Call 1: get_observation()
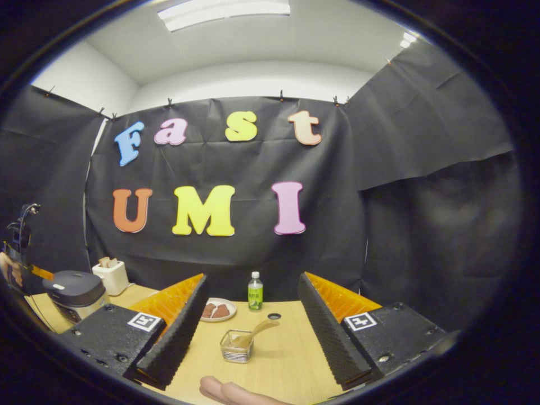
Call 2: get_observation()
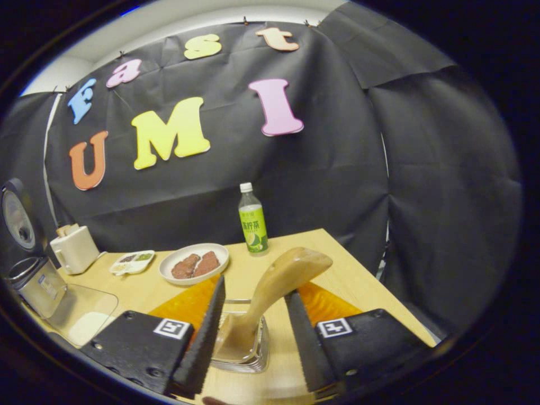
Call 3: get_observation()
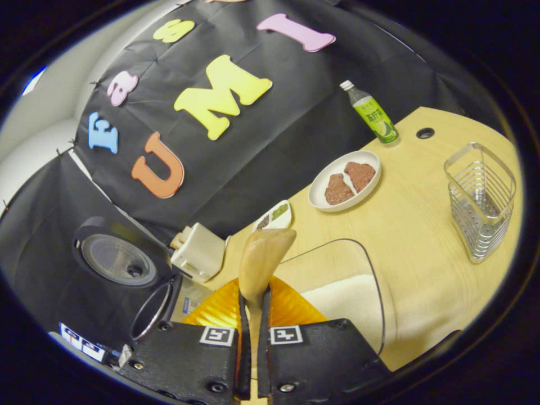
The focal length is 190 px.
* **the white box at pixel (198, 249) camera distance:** 501 mm.
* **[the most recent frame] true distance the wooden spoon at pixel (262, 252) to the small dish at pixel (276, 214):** 489 mm.
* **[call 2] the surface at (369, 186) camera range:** 686 mm.
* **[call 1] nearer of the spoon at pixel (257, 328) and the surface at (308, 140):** The spoon at pixel (257, 328).
